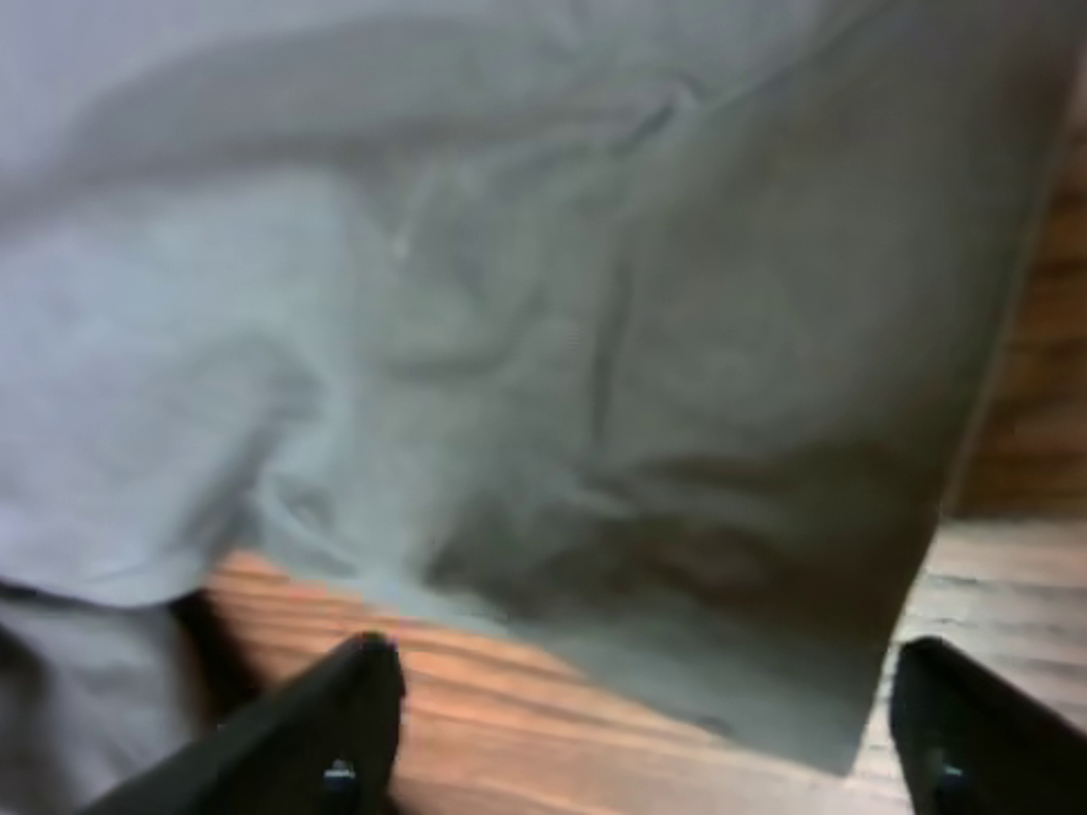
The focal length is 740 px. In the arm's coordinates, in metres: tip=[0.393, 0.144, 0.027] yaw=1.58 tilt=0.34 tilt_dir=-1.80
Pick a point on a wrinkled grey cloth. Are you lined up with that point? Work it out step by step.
Wrinkled grey cloth: at (467, 297)
Where the gripper would land: (707, 551)
Offset right in the picture ~ -0.044 m
Offset up in the picture ~ 0.039 m
Picture right, in the arm's axes = (cos(yaw), sin(yaw)) = (cos(1.58), sin(1.58)) = (-0.009, 1.000)
Picture up, in the arm's axes = (-sin(yaw), cos(yaw)) = (-1.000, -0.009)
Move = offset right * picture right + offset up * picture up = -0.044 * (-0.009, 1.000) + 0.039 * (-1.000, -0.009) = (-0.039, -0.044) m
Goal = tip + move = (0.393, 0.144) + (-0.039, -0.044) = (0.354, 0.100) m
Length of the move = sqrt((-0.039)**2 + (-0.044)**2) = 0.059 m
Lined up (within 0.02 m)? 0.059 >= 0.02, so no
